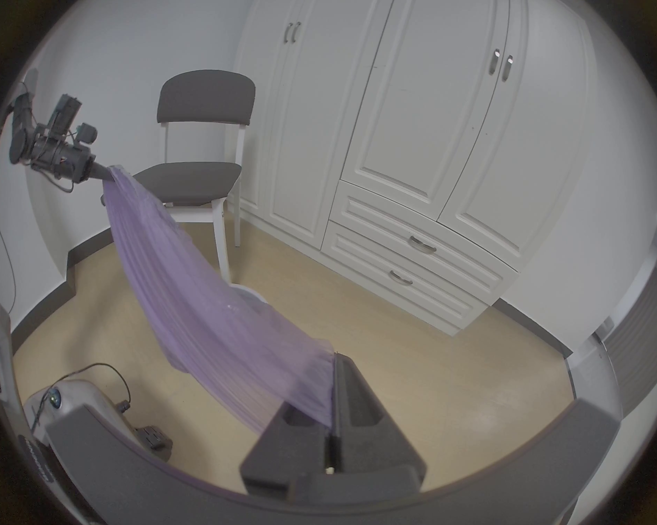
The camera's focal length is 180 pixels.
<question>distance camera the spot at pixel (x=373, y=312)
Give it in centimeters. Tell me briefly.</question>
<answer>Close to 77.8 cm.</answer>
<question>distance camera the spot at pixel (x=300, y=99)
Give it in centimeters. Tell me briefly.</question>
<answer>Close to 57.6 cm.</answer>
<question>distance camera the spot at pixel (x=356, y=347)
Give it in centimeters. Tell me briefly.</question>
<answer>Close to 62.5 cm.</answer>
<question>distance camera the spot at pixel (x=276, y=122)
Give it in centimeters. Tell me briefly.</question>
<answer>Close to 67.1 cm.</answer>
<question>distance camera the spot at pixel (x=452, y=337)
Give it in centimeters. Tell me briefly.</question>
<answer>Close to 75.0 cm.</answer>
